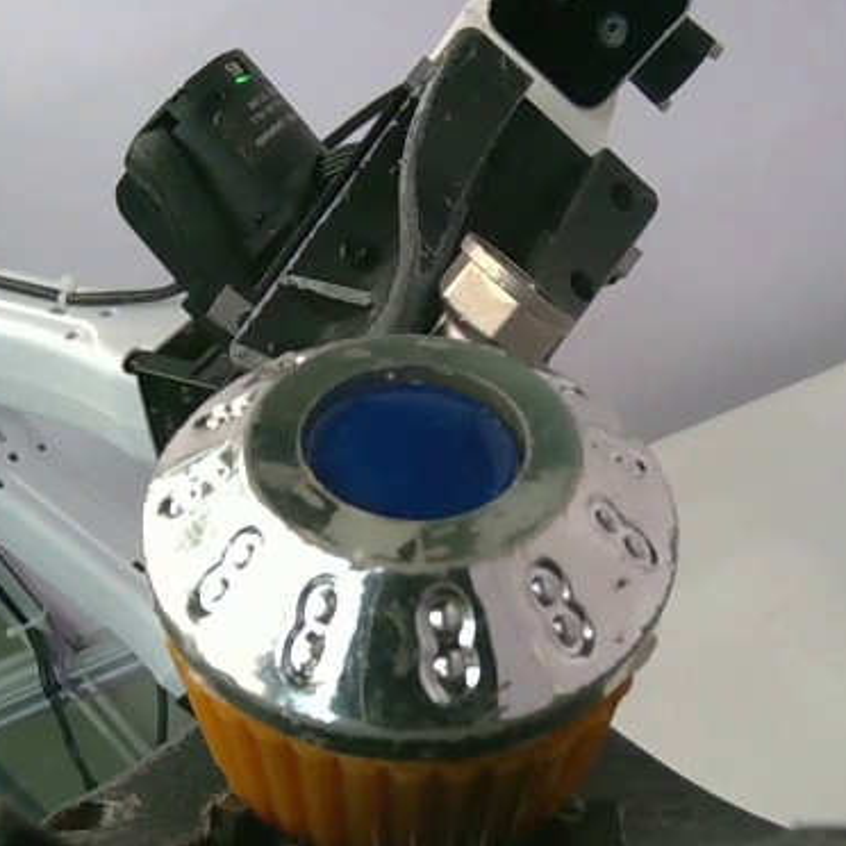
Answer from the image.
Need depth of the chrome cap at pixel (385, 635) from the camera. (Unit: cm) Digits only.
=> 6.6
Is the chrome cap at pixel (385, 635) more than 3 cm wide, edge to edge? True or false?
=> true
